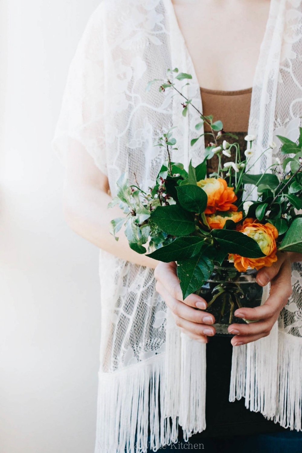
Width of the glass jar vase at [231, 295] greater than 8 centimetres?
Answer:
Yes
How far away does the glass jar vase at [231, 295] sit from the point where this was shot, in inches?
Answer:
34.9 inches
